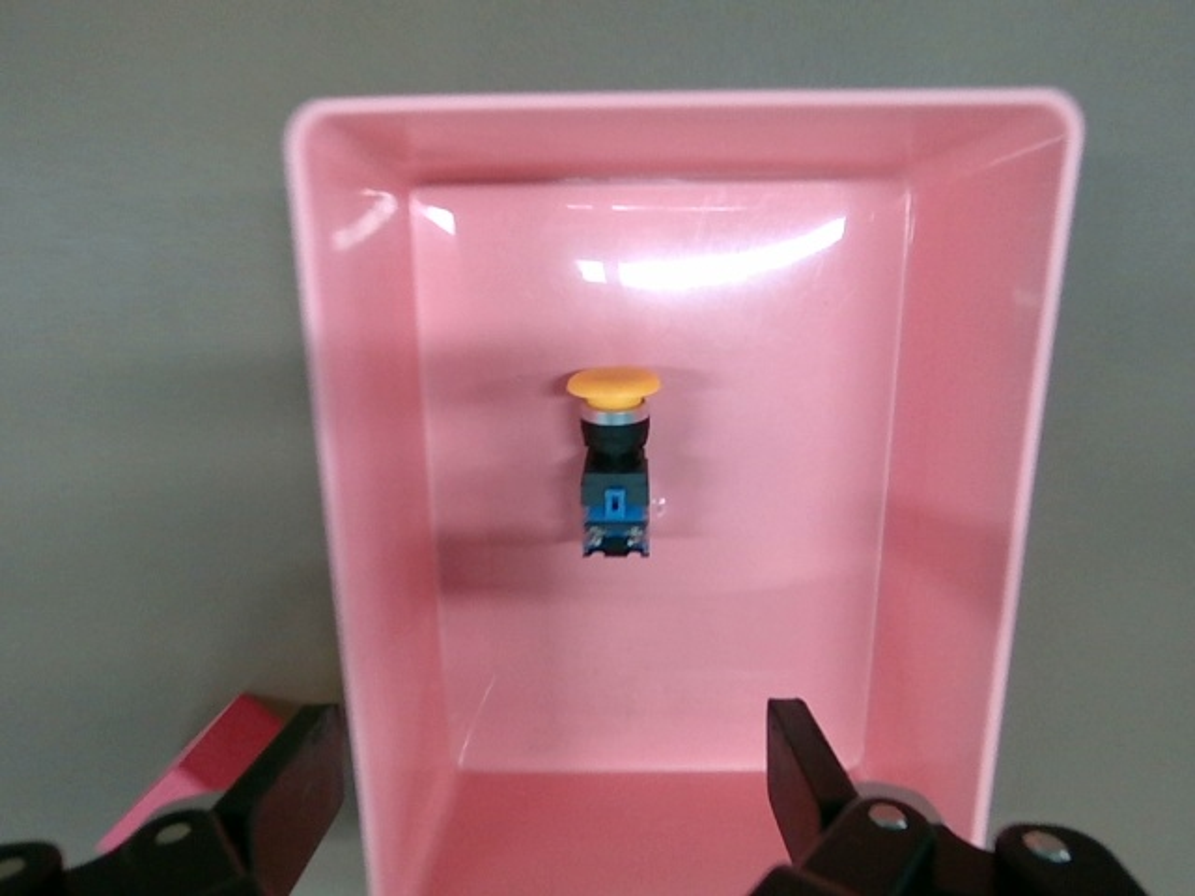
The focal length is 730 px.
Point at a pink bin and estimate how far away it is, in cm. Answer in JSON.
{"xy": [831, 266], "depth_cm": 31.6}
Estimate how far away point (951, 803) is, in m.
0.289
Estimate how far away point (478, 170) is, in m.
0.294
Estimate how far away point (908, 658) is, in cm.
32.3
